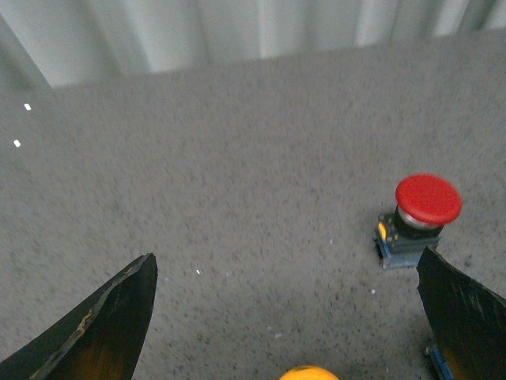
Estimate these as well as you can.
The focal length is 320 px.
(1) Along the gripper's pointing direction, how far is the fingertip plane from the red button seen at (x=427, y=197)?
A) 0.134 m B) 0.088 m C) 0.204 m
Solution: B
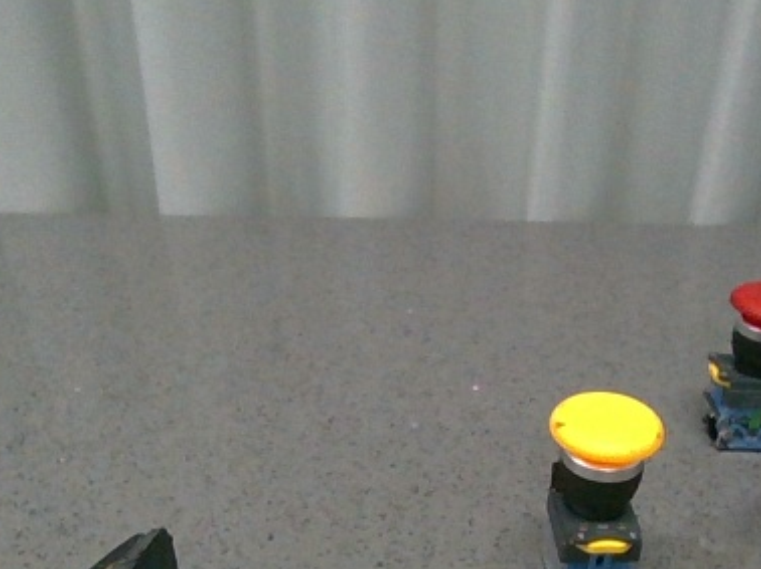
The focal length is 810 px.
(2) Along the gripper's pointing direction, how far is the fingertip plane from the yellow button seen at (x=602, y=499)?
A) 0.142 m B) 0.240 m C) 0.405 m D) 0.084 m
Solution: A
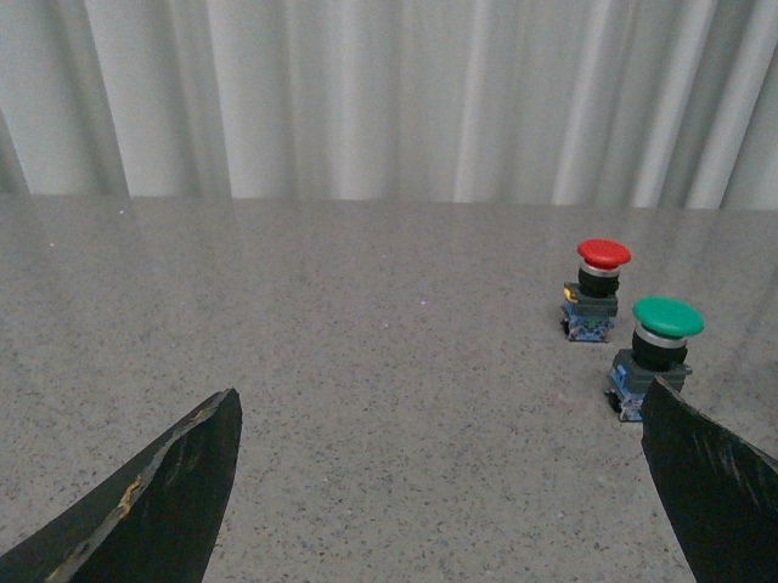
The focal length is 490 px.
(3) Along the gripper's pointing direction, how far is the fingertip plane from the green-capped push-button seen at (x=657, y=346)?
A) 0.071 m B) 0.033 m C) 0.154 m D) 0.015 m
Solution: C
